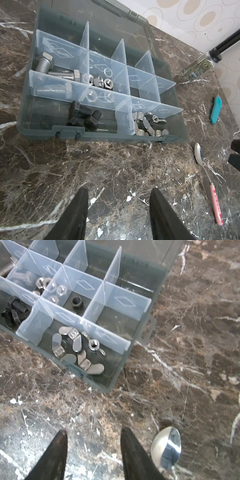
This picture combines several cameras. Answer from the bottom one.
How far would I have to move to get from the silver hex nuts located at column 41, row 282 to the pink-handled spoon located at column 166, row 445 in a straight line in centimetres? Roughly is fine.
I get 33 centimetres.
How long would a straight line from point column 7, row 426 to point column 97, row 255 be in centimetres? Roughly is fine.
It comes to 31 centimetres.
Point column 230, row 444 from point column 145, row 263, distance in centimetres? Roughly is fine.
Approximately 27 centimetres.
Find the distance between point column 87, row 363 and point column 173, row 340. Report lengths in centimetres. Roughly is fine.
About 15 centimetres, straight-line.
From this vantage point, how far off is the silver hex nuts located at column 41, row 282 in centimetres? Roughly is fine.
Its depth is about 24 centimetres.
I need to know which of point column 97, row 255 and the pink-handled spoon located at column 166, row 445 is farther from the camera.
Farther: point column 97, row 255
Please tell me the depth of point column 145, row 263 as seen from the camera. Report lengths in centimetres. Roughly is fine.
I'd estimate 22 centimetres.
